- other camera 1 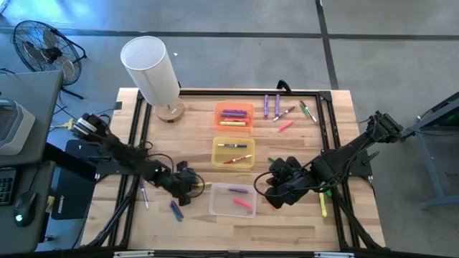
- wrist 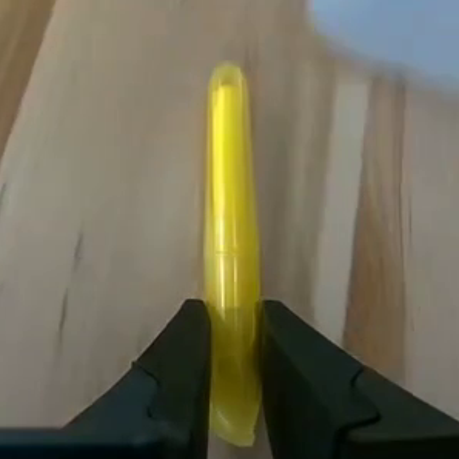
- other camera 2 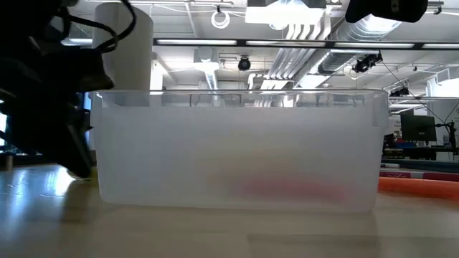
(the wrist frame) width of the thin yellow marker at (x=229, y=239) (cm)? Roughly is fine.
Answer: about 1 cm
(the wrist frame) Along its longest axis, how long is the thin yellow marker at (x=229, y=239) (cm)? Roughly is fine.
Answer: about 7 cm
